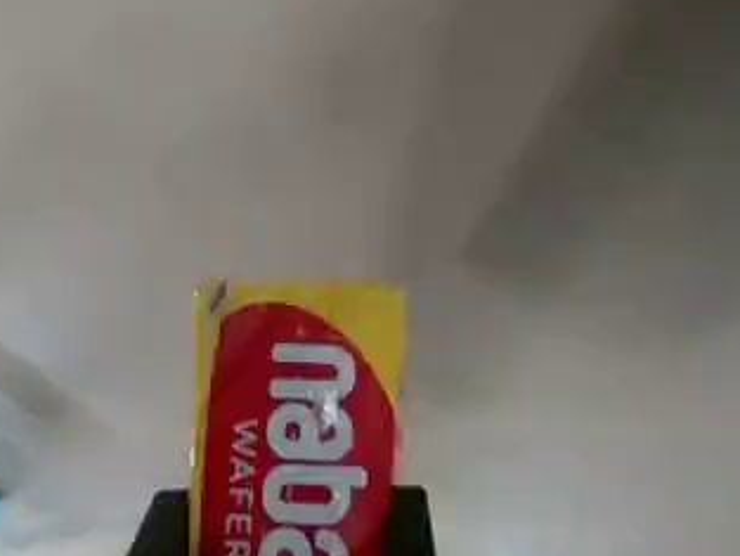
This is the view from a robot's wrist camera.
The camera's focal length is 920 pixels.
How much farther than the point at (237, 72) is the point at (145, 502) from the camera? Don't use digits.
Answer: Four hundred fourteen millimetres.
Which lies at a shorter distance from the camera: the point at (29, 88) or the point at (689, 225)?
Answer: The point at (689, 225).
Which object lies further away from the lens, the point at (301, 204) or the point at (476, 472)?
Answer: The point at (476, 472).
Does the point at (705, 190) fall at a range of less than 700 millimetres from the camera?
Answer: Yes.
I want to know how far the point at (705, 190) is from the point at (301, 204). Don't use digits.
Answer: One hundred fifty-four millimetres.
